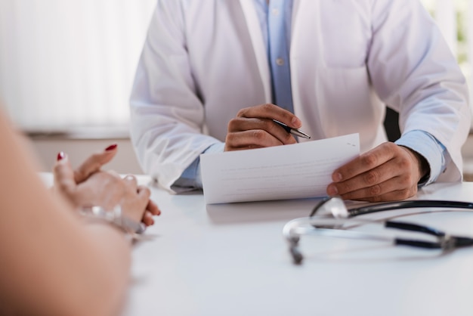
Checking: how far is the blue shirt cuff @ (426,151) from my camera right now? Tell me briefly. I'd estimate 140 centimeters.
Tell me if the blue shirt cuff @ (426,151) would slide into a 3.2 centimeters opening without touching the sides. No.
Give me the range from the camera to the white paper document. Tell me briefly. Roughly 128 centimeters.
